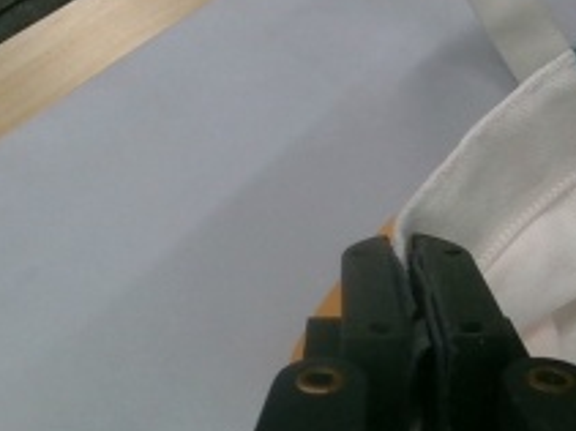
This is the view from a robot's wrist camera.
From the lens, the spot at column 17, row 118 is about 28 cm away.
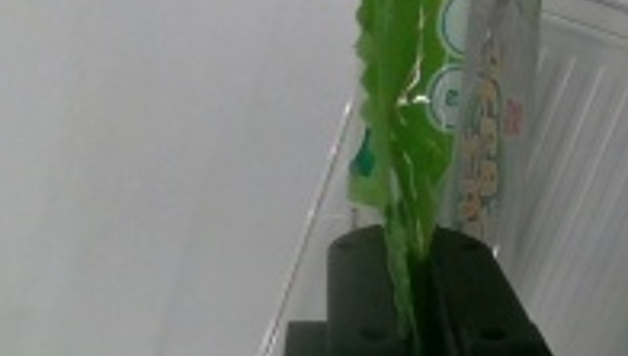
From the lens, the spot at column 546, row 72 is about 25 cm away.
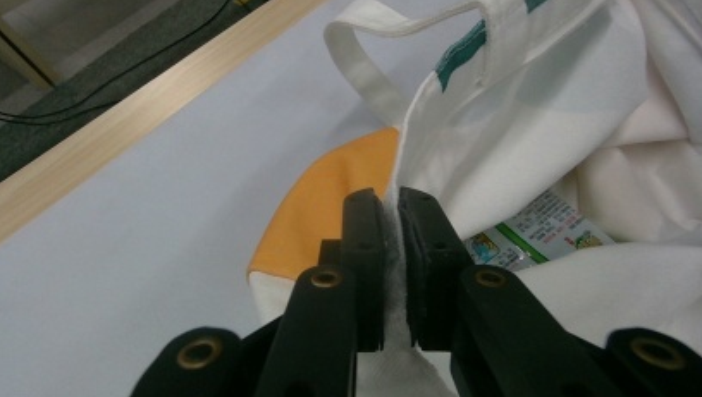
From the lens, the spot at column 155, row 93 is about 34 cm away.
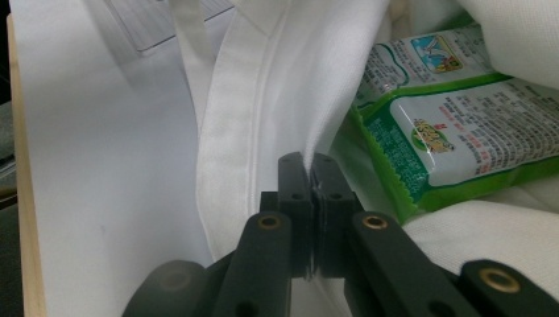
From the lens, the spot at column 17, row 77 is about 28 cm away.
